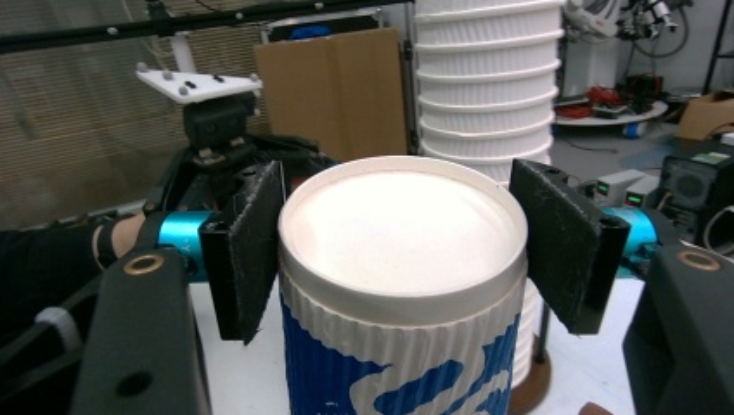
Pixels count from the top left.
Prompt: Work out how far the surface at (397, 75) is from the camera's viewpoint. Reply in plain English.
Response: The camera is 79.0 inches from the surface at (397, 75).

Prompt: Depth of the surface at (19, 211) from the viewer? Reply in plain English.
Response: The camera is 83.4 inches from the surface at (19, 211).

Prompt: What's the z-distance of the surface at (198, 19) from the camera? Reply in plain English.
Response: It's about 42.2 inches away.

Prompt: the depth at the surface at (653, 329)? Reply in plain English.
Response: 2.7 inches.

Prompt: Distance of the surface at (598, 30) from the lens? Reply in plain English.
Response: The surface at (598, 30) sits about 95.5 inches away.

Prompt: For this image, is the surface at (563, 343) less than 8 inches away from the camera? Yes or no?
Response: no

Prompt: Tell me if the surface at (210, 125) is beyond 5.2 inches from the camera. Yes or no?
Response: yes

